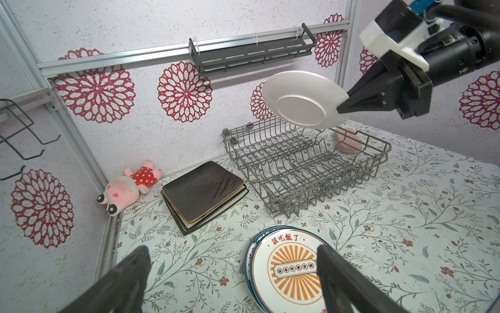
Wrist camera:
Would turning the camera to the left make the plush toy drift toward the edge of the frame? no
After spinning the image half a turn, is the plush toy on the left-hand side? no
